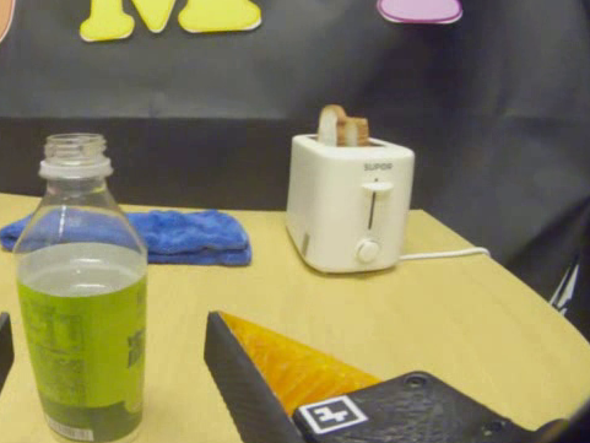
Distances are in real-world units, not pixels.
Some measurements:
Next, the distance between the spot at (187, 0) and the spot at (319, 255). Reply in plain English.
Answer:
Best guess: 0.543 metres.
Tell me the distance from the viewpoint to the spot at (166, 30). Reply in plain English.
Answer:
I'd say 0.602 metres.
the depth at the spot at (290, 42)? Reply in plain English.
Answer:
Close to 0.609 metres.
